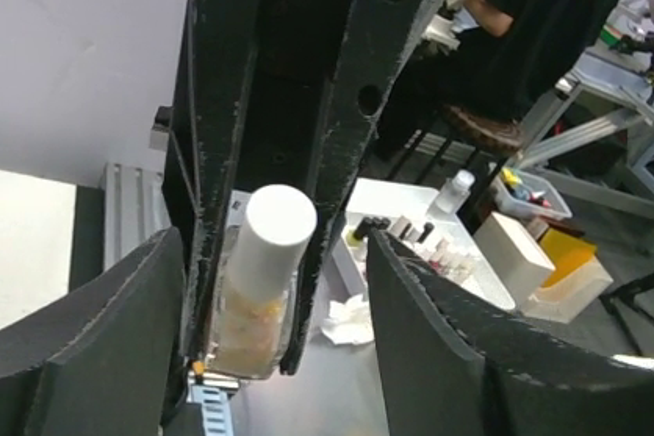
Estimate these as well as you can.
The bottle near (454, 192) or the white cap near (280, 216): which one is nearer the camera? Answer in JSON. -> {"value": "white cap"}
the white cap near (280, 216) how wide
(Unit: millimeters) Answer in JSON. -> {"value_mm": 15}
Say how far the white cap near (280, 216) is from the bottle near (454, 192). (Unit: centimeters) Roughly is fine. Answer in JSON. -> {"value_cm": 90}
